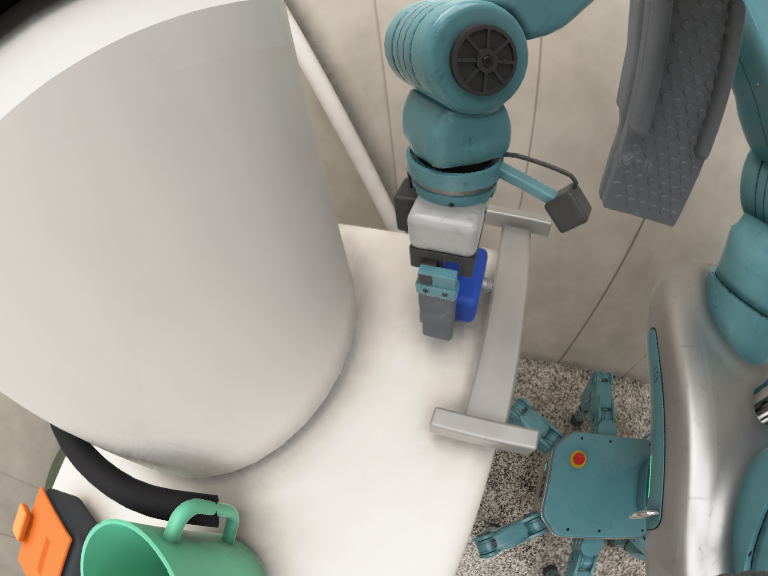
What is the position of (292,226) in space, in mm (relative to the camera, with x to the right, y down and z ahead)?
(-54, -36, 180)

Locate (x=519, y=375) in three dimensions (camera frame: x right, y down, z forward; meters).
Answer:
(0.492, 0.318, 1.055)

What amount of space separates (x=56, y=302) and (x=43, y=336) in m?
0.020

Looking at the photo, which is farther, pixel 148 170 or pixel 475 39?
pixel 475 39

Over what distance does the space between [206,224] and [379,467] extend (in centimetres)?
22.8

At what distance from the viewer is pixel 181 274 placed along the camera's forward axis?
11.9 centimetres

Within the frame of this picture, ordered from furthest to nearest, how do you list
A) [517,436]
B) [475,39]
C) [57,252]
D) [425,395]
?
[425,395] → [517,436] → [475,39] → [57,252]

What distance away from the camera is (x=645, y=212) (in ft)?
0.237

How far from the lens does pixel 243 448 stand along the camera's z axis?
8.45 inches

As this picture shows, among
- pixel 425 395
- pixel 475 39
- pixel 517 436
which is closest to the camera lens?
pixel 475 39

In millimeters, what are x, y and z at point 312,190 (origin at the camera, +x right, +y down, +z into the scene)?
(-48, -65, 202)

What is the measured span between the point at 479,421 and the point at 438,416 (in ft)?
0.108

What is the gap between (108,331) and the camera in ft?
0.325

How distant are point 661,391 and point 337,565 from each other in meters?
0.376

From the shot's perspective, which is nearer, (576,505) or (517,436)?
(517,436)

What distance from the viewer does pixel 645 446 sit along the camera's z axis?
580mm

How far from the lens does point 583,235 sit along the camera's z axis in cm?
64.2

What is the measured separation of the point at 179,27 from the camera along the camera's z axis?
7.2 centimetres

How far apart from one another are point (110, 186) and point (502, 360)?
0.997 feet

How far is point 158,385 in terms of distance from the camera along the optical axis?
131 millimetres

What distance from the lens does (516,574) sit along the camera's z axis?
0.617 m

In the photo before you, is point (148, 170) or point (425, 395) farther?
point (425, 395)

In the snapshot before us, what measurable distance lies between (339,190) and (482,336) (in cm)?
63.8
